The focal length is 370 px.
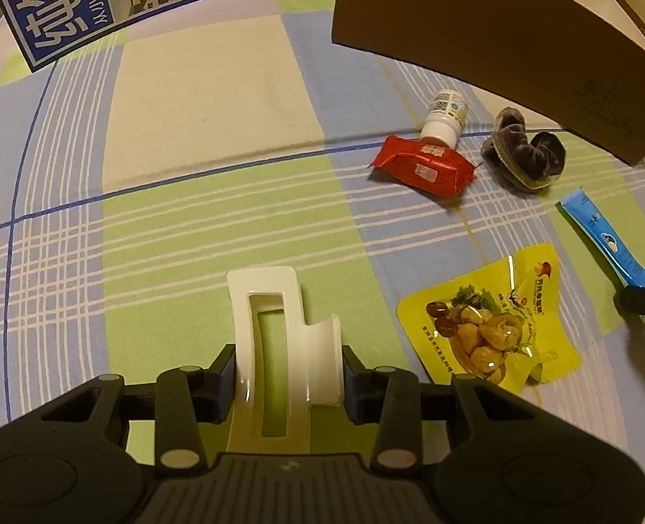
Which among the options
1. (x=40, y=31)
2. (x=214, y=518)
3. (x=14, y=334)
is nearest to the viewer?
(x=214, y=518)

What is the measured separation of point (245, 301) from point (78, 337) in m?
0.099

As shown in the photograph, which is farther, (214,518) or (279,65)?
(279,65)

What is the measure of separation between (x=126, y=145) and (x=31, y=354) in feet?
0.471

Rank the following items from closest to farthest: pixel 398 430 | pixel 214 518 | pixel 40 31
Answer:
1. pixel 214 518
2. pixel 398 430
3. pixel 40 31

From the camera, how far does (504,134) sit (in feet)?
0.695

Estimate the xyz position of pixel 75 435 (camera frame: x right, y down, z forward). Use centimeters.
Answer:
(-4.9, 3.5, 5.6)

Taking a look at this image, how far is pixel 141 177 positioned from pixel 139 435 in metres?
0.147

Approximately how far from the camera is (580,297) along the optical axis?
0.685 ft

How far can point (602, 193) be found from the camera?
255mm

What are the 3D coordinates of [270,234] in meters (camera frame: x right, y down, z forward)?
(-0.028, -0.015, 0.199)

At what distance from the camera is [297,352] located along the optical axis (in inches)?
5.74

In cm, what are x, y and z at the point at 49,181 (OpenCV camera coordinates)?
(-17.8, -5.5, 19.3)

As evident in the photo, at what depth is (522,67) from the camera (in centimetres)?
24.1

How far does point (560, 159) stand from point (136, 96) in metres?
0.303

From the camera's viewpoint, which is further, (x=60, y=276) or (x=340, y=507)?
(x=60, y=276)

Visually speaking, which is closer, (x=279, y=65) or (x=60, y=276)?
(x=60, y=276)

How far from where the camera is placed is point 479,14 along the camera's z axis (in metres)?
0.212

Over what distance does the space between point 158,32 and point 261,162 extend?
184 millimetres

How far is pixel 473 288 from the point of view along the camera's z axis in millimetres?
187

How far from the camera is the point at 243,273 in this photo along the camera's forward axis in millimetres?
153

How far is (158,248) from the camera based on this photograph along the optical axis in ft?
0.614

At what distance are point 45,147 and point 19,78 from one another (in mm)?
123
